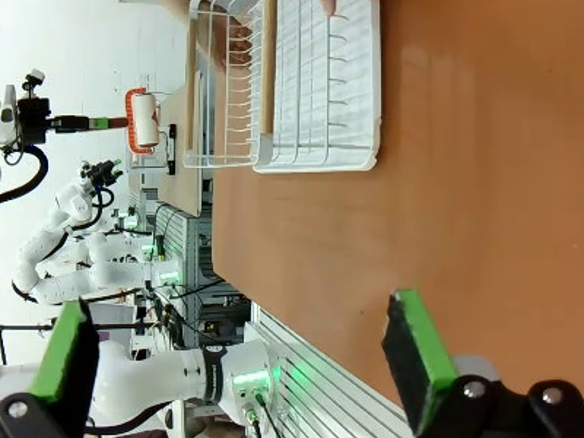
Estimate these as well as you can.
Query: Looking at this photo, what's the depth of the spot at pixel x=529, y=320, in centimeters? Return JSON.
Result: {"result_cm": 39.9}
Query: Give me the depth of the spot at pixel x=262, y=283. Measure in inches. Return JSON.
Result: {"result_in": 41.9}
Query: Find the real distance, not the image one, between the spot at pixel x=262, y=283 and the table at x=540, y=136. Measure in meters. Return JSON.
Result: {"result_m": 0.750}
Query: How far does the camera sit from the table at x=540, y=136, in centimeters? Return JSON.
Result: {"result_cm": 38.7}
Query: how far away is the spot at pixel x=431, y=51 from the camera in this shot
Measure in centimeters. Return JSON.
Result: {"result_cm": 52.1}
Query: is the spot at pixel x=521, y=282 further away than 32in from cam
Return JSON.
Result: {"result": false}
